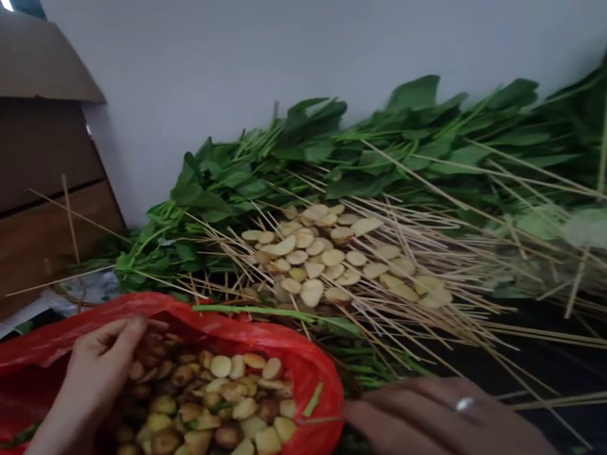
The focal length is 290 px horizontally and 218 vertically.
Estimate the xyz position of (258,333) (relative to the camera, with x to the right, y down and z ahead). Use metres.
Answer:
(-0.045, 0.149, 0.298)

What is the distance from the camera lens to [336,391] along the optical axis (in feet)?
0.815

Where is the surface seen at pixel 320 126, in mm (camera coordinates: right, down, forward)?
(17, -188, 488)

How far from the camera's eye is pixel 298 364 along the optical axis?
0.943 ft

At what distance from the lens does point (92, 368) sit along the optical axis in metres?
0.182

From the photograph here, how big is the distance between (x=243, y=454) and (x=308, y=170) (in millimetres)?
472

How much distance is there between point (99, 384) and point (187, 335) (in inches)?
7.14

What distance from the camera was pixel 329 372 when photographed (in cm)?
25.7

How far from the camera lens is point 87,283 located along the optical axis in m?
0.428

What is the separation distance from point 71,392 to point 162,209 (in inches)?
14.32

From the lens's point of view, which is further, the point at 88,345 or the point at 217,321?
the point at 217,321

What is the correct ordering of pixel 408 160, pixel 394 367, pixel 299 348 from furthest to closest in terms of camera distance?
pixel 408 160, pixel 394 367, pixel 299 348

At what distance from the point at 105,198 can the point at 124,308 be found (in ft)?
1.382

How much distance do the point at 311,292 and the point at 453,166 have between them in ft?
0.876

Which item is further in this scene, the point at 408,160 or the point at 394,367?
the point at 408,160

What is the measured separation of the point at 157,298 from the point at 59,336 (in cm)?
12.7

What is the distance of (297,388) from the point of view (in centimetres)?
27.2

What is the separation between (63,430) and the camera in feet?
0.481

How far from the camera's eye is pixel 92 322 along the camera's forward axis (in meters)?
0.285

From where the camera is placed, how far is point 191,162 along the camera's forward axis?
17.18 inches

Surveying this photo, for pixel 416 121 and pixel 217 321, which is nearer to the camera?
pixel 217 321

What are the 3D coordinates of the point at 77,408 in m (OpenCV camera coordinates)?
(-0.163, 0.177, 0.157)

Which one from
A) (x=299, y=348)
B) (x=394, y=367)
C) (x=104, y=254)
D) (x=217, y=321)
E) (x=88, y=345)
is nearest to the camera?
(x=88, y=345)
